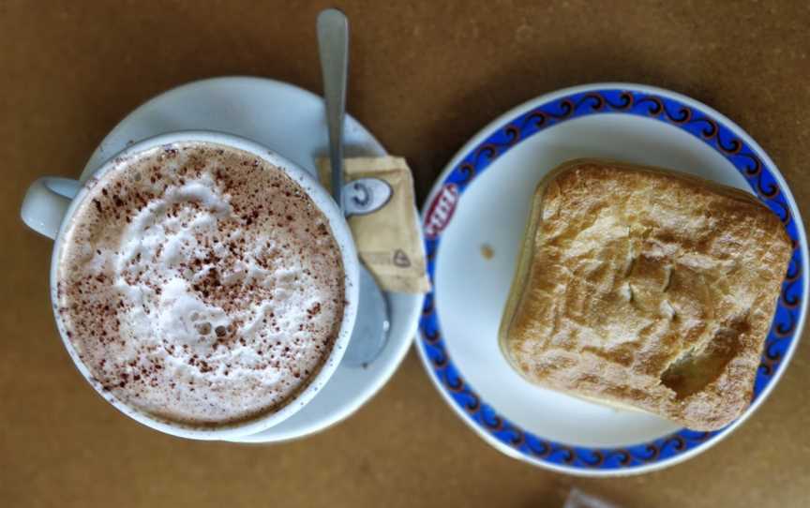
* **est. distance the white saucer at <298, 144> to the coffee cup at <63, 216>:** 0.099 meters
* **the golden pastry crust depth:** 0.351 meters
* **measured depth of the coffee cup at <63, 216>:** 0.312 meters
